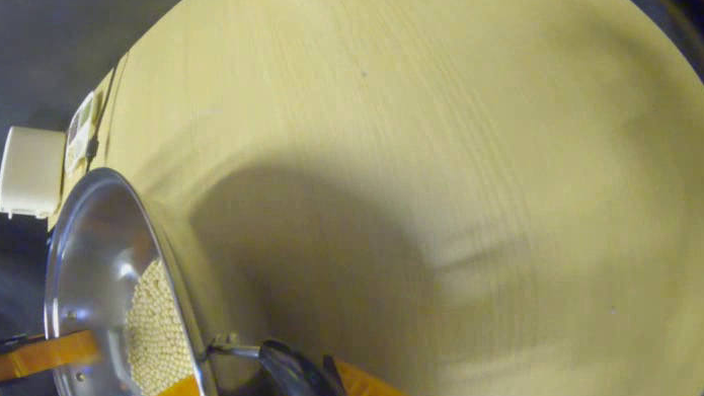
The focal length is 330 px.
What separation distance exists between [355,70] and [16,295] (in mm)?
1140

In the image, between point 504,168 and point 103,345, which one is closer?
point 504,168

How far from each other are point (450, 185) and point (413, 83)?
79mm

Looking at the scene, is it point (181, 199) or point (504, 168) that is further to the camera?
point (181, 199)

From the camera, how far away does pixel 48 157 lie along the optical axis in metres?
0.503

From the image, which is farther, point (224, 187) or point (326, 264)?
point (224, 187)

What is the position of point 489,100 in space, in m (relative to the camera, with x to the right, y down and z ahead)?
(0.086, -0.067, 0.177)

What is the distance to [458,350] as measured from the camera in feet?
0.529

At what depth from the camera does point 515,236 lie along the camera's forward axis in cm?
16.1

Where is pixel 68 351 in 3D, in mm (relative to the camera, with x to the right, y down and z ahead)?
(-250, 157, 177)

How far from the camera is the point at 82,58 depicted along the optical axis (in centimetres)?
39.3

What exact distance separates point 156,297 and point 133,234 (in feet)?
0.202

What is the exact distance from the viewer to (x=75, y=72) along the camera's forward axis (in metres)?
0.418

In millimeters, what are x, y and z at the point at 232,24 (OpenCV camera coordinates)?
(-117, -226, 300)

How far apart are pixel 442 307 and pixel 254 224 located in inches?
6.00

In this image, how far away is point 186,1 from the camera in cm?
36.6

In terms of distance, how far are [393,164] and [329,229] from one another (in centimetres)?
6.3

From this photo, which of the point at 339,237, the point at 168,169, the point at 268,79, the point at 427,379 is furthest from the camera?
the point at 168,169

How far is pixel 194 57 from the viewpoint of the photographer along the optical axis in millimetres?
323

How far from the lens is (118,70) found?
0.446 m

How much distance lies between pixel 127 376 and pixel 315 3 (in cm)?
43.0

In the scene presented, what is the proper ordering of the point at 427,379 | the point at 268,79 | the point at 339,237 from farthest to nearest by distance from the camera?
the point at 268,79, the point at 339,237, the point at 427,379

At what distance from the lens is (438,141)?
0.618ft
